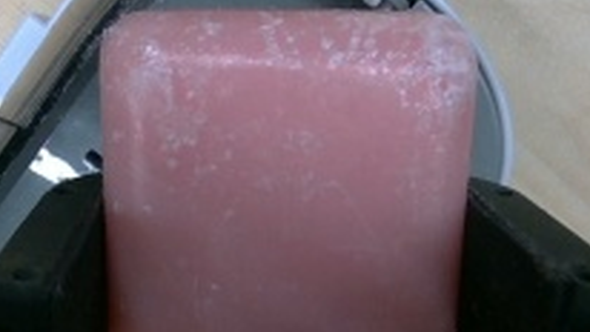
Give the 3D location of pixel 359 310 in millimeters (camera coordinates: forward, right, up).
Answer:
(83, 8, -19)

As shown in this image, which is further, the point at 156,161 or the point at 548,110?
the point at 548,110

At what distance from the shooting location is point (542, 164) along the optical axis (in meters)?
0.166

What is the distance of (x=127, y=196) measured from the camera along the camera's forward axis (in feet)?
0.260

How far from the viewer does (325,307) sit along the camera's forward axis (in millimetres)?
82

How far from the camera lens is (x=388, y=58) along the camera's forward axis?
7.9 centimetres

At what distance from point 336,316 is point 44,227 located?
0.131 feet

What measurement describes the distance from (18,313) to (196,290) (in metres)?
0.023

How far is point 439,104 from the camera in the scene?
8.0cm

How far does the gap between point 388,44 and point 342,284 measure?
31 millimetres

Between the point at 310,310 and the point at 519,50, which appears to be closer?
the point at 310,310

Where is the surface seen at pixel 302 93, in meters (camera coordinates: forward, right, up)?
(0.078, 0.001, 0.009)

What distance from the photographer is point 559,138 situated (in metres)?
0.165

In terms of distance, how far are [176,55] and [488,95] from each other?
105 millimetres

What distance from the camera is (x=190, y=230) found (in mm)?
79

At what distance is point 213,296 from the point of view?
8.1 cm

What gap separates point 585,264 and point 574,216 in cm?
10.2

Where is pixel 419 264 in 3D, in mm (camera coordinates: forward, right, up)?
(83, 16, -13)

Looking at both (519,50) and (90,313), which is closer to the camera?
(90,313)

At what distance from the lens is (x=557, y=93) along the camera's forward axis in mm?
163
